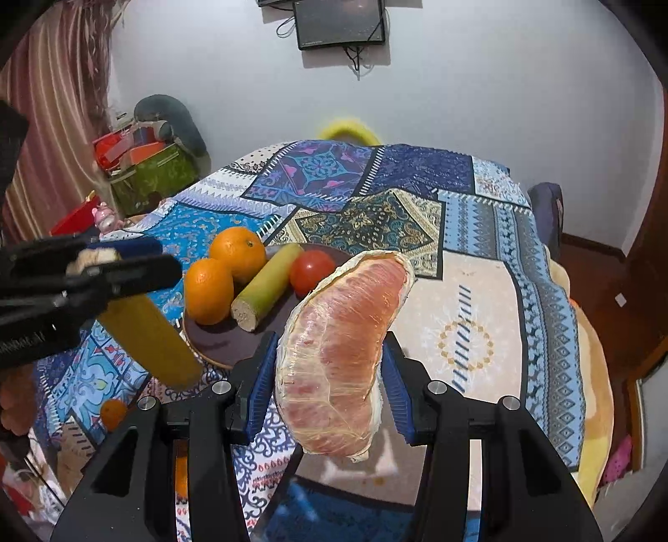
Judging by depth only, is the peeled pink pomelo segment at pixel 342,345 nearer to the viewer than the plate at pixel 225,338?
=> yes
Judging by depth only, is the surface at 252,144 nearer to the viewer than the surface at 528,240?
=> no
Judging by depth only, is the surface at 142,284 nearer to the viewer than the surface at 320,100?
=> yes
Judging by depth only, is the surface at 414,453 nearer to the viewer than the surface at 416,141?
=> yes
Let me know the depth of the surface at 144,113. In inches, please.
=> 41.8
